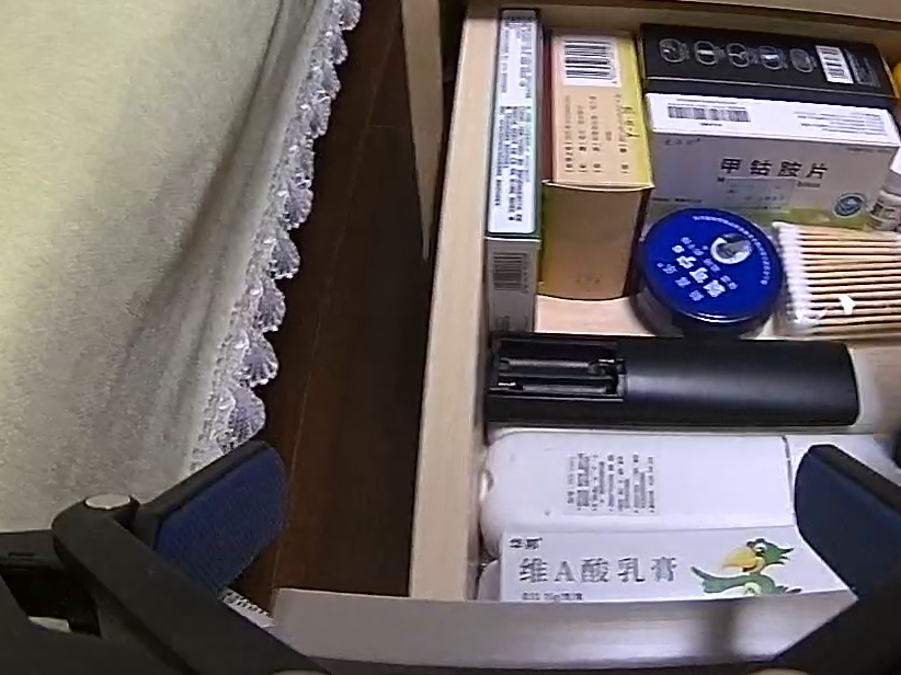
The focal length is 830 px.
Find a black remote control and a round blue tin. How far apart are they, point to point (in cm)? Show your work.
Black remote control: at (665, 384), depth ≈ 28.7 cm
Round blue tin: at (705, 275), depth ≈ 32.7 cm
Difference in the image plane ≈ 4.4 cm
Depth difference = 32.7 − 28.7 = 4.0 cm
Distance = √(difference in the image plane² + depth difference²) = √(4.4² + 4.0²) = 5.9 cm
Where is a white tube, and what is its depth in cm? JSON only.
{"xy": [640, 489], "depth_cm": 25.7}
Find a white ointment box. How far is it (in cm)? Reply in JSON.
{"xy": [665, 569], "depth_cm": 21.8}
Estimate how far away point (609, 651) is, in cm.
14.6
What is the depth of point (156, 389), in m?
0.421
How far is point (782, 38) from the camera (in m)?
0.354
